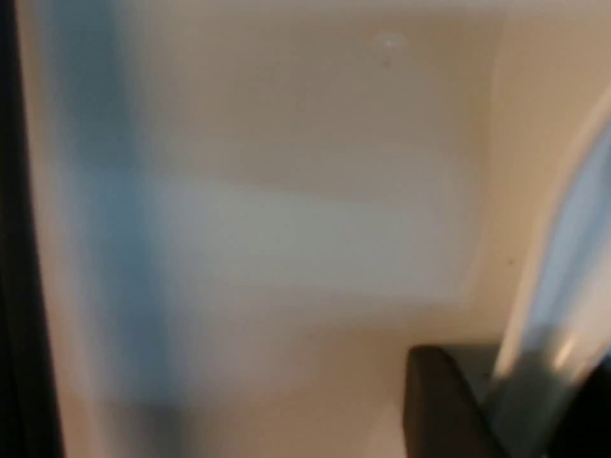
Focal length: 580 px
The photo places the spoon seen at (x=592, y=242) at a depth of 9.3 cm.
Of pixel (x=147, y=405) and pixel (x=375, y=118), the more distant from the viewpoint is pixel (x=147, y=405).
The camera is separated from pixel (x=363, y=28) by 8.4 cm.
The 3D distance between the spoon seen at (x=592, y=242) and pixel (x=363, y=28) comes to 4.9 cm.
